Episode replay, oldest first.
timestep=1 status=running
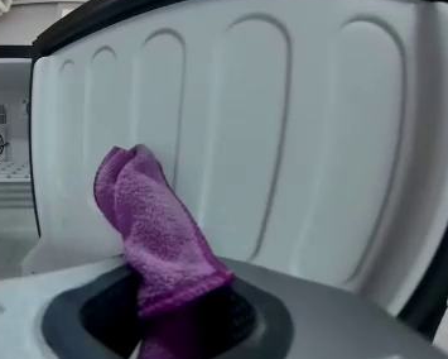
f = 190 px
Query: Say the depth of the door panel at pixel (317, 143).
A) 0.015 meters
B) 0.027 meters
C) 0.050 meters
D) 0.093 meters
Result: D)
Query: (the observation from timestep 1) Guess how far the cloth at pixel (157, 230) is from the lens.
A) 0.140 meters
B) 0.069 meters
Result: B)
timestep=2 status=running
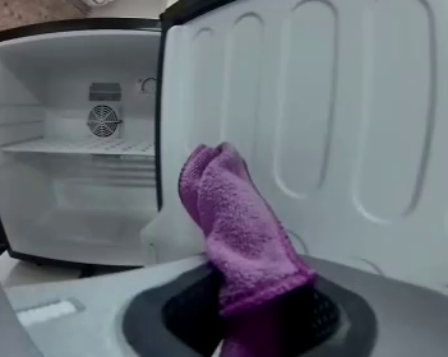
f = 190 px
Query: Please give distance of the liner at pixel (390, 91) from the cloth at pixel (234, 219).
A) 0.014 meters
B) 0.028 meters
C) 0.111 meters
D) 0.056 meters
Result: C)
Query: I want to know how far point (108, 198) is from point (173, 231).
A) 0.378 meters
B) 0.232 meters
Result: A)
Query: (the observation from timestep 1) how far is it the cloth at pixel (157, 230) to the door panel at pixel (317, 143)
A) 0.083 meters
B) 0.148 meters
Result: A)
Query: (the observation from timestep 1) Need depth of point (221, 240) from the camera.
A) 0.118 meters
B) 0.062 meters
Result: A)
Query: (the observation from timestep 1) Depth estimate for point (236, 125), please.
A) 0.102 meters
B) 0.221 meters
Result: A)
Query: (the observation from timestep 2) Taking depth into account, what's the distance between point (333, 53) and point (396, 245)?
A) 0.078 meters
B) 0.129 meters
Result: B)
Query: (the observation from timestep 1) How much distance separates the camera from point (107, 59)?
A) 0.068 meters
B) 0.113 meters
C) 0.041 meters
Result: B)
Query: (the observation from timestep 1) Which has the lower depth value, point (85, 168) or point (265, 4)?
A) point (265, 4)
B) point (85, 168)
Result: A)
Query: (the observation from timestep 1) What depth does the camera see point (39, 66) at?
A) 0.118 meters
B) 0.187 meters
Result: A)
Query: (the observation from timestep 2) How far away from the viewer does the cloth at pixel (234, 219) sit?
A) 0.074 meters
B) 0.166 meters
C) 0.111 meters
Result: A)
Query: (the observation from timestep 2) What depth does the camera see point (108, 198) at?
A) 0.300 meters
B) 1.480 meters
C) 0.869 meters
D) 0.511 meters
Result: D)
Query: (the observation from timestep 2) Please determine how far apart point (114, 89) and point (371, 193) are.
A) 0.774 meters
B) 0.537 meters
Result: B)
